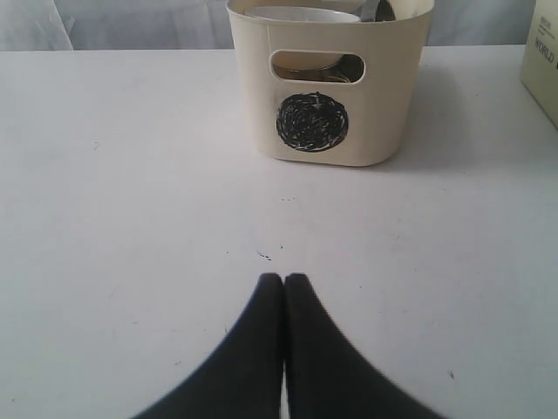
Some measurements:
nearer item, the point at (180, 69) vs the point at (276, 310) = point at (276, 310)
the point at (410, 250) depth (from camera) (millimetres) = 332
depth to the point at (99, 361) (millimetres) = 271
